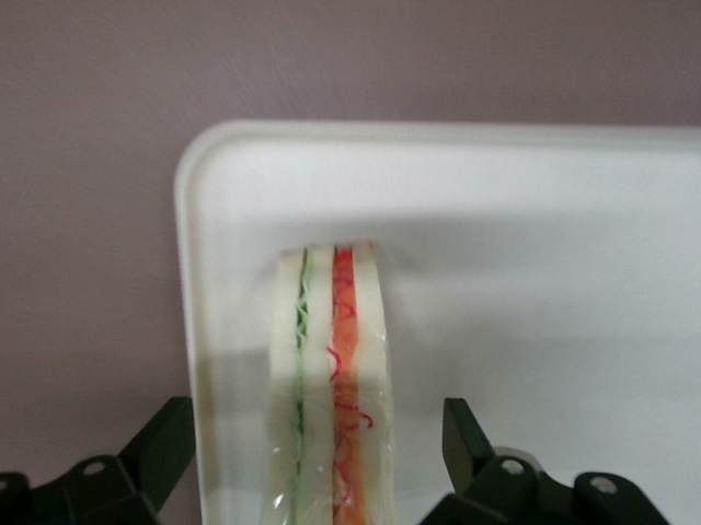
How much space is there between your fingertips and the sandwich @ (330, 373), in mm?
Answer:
12 mm.
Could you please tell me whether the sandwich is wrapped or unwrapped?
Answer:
Wrapped in clear plastic
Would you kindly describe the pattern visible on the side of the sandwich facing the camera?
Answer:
It has lengthwise stripes of pale bread with green and orange-red layers between them.
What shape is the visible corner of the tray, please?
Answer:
The visible corner of the tray is rounded.
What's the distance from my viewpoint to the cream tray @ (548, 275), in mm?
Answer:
226 mm.
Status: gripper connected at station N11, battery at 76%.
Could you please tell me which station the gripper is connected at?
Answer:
The gripper is connected at station N11.
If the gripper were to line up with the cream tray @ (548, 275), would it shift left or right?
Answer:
Right.
